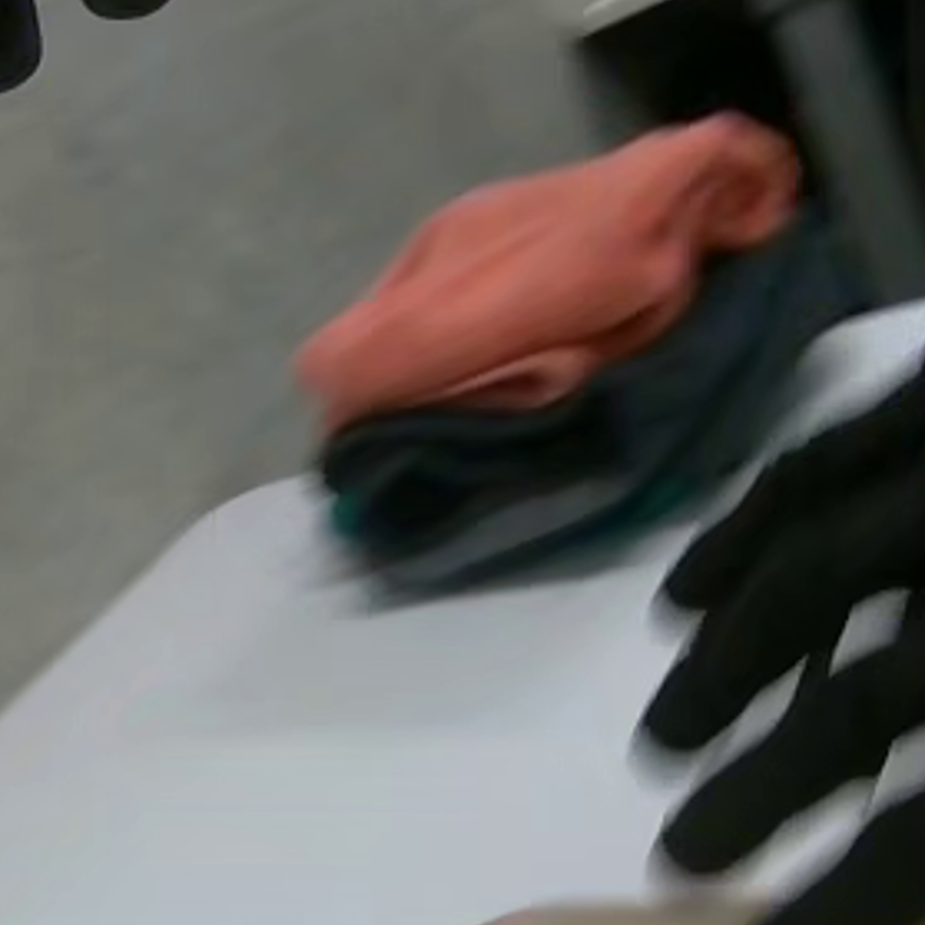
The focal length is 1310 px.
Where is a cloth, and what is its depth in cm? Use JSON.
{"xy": [545, 276], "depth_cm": 56.9}
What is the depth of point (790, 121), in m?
1.797
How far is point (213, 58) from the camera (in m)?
1.078
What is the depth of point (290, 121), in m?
1.146
